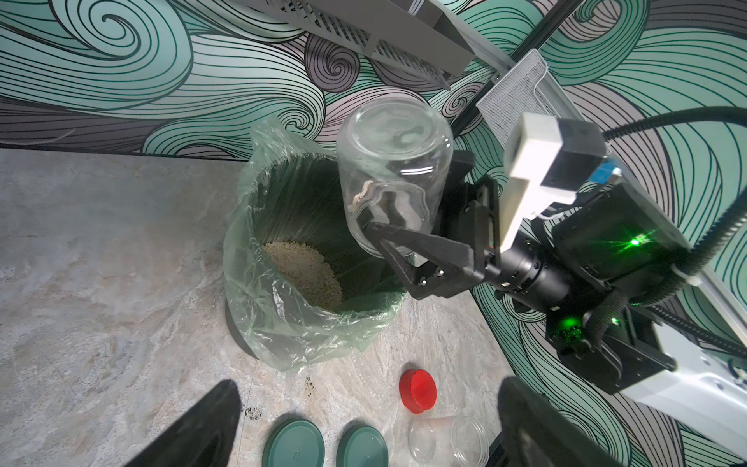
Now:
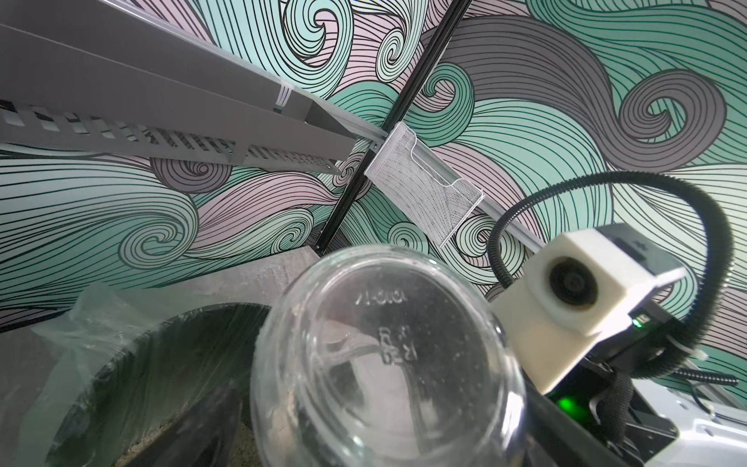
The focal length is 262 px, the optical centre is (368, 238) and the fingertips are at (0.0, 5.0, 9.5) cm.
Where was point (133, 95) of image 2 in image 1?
out of view
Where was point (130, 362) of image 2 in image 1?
[285, 167]
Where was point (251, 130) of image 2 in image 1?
[385, 26]
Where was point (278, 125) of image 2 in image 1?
[409, 26]
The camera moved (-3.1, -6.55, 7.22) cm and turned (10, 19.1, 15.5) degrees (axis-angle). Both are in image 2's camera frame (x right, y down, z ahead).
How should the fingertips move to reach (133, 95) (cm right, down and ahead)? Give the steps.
Same point in image 1: out of view, so can't triangulate
Depth: about 17.5 cm
Right of the camera: about -15.7 cm
Down from the camera: about -9.0 cm
Offset = (right, down, depth) - fingertips = (-15.7, -9.0, 17.5) - (0.0, 5.0, 9.5) = (-15.7, -14.0, 8.0) cm
If I closed now, would that point be between the fingertips? no
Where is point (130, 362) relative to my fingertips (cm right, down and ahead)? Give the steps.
Same point in image 1: (285, 167)
Lens distortion: small, but non-square pixels can throw off triangulation
Depth: about 17.9 cm
Right of the camera: about -16.3 cm
Down from the camera: about 7.9 cm
Offset = (right, down, depth) - fingertips = (-16.3, 7.9, 17.9) - (0.0, 5.0, 9.5) = (-16.3, 2.9, 8.4) cm
If I closed now, would that point be between the fingertips? no
